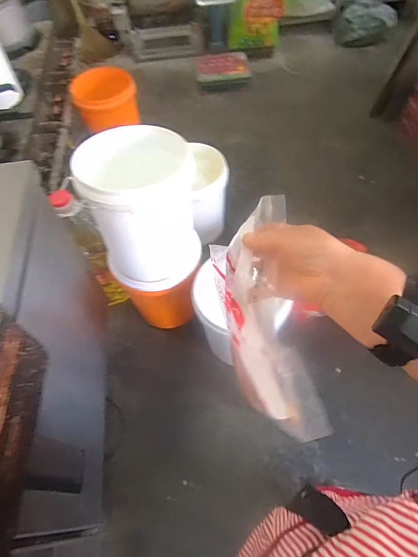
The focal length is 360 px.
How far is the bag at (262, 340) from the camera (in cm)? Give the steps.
Edge pixels: (262, 196), (311, 441)
Physical size ≈ 26.4 cm
Size in pixels = √((311 − 262)² + (441 − 196)²) = 250 px
Depth = focal length × physical size / size in pixels = 360 × 26.4 / 250 = 38.0 cm
